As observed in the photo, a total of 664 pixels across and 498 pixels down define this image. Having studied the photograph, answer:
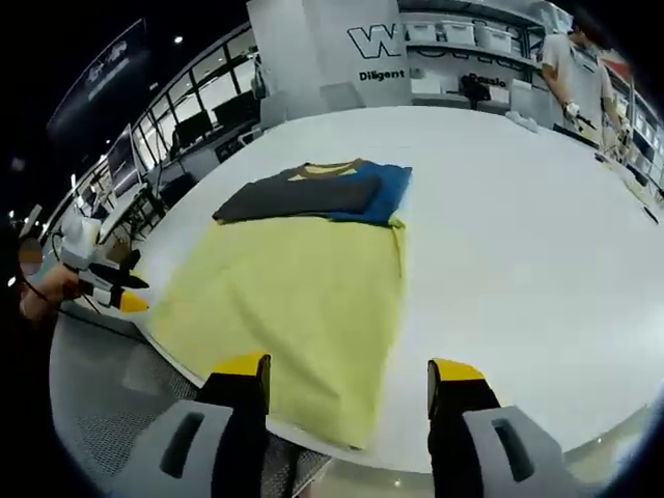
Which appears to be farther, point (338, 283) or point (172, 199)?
point (172, 199)

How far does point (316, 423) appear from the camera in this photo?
0.432 feet

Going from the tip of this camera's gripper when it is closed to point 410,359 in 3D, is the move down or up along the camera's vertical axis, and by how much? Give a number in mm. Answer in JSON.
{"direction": "down", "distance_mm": 24}

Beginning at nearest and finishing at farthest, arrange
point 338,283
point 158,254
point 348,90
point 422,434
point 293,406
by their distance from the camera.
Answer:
point 422,434
point 293,406
point 338,283
point 158,254
point 348,90

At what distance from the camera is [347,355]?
168mm

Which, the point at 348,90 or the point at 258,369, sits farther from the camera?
the point at 348,90

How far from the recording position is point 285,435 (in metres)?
0.13

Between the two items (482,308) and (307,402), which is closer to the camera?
(307,402)

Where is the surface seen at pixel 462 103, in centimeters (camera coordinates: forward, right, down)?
(138.5, 107.6, -141.1)

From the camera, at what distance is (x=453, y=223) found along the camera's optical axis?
246 mm

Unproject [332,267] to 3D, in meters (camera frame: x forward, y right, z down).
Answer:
(0.236, -0.011, 0.009)

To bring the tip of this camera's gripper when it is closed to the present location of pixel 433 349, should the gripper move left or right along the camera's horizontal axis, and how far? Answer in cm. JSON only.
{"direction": "right", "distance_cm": 6.1}

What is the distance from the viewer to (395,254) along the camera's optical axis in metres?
0.23

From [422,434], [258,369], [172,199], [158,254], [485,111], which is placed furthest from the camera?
[172,199]

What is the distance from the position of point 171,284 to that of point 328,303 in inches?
11.09

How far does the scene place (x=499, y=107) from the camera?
1.24 metres

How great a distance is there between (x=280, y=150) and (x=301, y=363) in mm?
633

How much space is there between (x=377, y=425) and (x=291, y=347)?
101 mm

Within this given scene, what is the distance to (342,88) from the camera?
1644 mm

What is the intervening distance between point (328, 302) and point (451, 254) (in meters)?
0.14

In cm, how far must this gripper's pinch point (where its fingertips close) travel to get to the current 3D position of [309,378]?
6.5

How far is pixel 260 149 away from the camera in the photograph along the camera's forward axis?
0.69 meters

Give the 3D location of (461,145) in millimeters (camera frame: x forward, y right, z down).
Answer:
(412, 278, -268)

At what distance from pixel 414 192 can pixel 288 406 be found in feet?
1.02

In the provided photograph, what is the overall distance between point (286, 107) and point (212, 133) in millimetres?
1395

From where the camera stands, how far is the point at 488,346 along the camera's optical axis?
14.3 cm

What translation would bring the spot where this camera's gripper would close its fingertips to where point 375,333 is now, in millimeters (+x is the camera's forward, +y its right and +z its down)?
(49, 16, 8)
